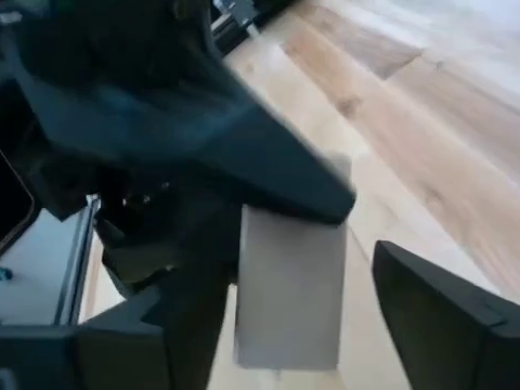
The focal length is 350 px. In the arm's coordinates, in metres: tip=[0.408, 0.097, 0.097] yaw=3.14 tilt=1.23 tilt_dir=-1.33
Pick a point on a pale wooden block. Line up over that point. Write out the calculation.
Pale wooden block: at (293, 248)
Where the gripper would land: (304, 256)
Offset right in the image: about 0.005 m (as if seen from straight overhead; perspective puts the point's pixel left of the landing spot)
Offset up in the image: about -0.010 m (as if seen from straight overhead; perspective puts the point's pixel above the landing spot)
Image right, in the arm's axes = (cos(yaw), sin(yaw)) = (cos(3.14), sin(3.14)) = (-1.000, 0.002)
Image up, in the arm's axes = (-sin(yaw), cos(yaw)) = (-0.002, -1.000)
Move = offset right * image right + offset up * image up = 0.005 * (-1.000, 0.002) + (-0.010) * (-0.002, -1.000) = (-0.005, 0.010) m
Goal = tip + move = (0.408, 0.097) + (-0.005, 0.010) = (0.403, 0.107) m
Length of the move = sqrt((-0.005)^2 + 0.010^2) = 0.011 m
Lined up before the move (within 0.02 m)? 0.011 < 0.02, so yes
